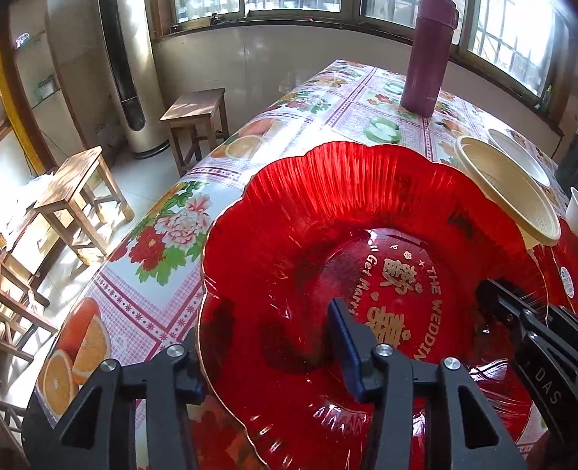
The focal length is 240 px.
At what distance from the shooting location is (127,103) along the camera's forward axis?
3.829 feet

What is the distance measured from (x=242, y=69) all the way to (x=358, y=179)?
1.493 metres

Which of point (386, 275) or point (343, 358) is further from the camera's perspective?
point (386, 275)

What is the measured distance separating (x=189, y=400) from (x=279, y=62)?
1.484 m

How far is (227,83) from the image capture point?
132.2cm

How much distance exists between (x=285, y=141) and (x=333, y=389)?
0.676 ft

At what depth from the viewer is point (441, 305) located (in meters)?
0.125

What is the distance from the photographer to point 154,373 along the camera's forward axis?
5.9 centimetres

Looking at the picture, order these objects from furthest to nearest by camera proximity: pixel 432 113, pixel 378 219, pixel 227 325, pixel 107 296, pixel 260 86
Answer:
pixel 260 86, pixel 432 113, pixel 378 219, pixel 107 296, pixel 227 325

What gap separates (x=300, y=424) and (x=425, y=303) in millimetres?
99

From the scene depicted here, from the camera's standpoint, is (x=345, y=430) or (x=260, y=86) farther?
(x=260, y=86)

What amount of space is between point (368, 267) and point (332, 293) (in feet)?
0.096

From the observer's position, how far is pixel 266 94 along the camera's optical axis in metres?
1.311

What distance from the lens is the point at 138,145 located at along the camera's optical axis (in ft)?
4.723

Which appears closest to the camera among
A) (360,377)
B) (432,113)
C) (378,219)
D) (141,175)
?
(360,377)

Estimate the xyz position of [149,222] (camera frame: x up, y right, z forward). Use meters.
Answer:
(0.010, -0.101, 0.155)

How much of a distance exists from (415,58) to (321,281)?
378 millimetres

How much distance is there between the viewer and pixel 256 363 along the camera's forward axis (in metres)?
0.098

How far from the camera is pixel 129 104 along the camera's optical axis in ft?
3.847

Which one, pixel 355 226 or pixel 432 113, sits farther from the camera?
pixel 432 113

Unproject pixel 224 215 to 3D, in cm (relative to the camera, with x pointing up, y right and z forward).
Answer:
(0.9, -2.8, 10.3)

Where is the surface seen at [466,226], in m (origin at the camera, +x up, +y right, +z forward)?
(0.007, 0.127, 0.137)

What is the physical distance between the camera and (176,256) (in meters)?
0.135
